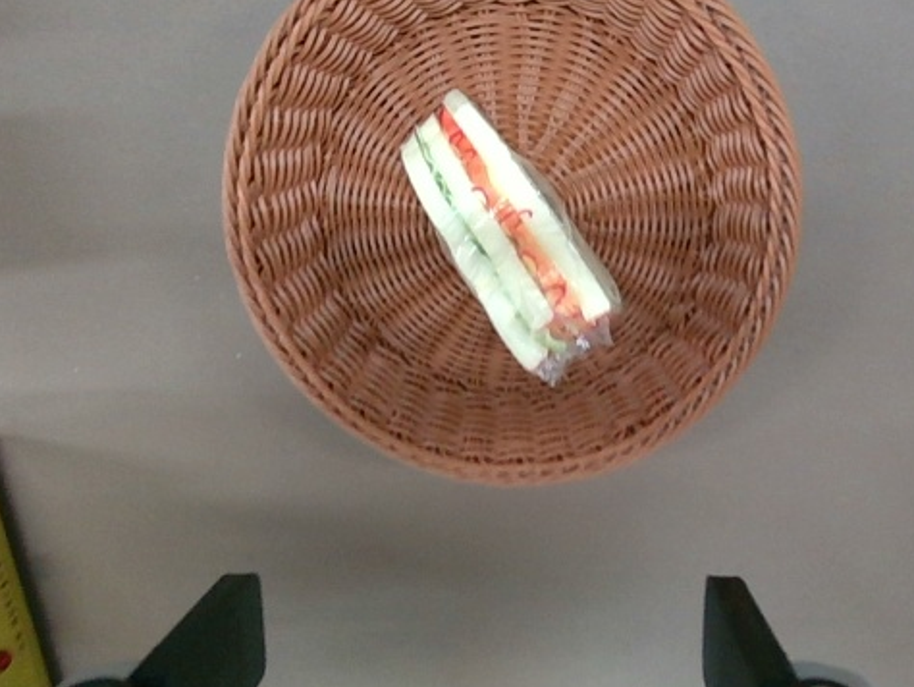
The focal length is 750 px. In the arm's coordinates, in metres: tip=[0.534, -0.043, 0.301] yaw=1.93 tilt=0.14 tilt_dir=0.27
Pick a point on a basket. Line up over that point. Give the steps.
Basket: at (602, 54)
Where the gripper would land: (519, 348)
Offset right in the picture ≈ 0.043 m
Offset up in the picture ≈ 0.125 m
Picture right, in the arm's axes = (cos(yaw), sin(yaw)) = (cos(1.93), sin(1.93)) = (-0.352, 0.936)
Picture up, in the arm's axes = (-sin(yaw), cos(yaw)) = (-0.936, -0.352)
Move = offset right × picture right + offset up × picture up = 0.043 × (-0.352, 0.936) + 0.125 × (-0.936, -0.352) = (-0.132, -0.004) m
New position = tip + move = (0.534, -0.043) + (-0.132, -0.004) = (0.402, -0.047) m
Distance to move = √((-0.132)² + (-0.004)²) = 0.132 m
Lined up already (within 0.02 m)? 0.132 ≥ 0.02, so no
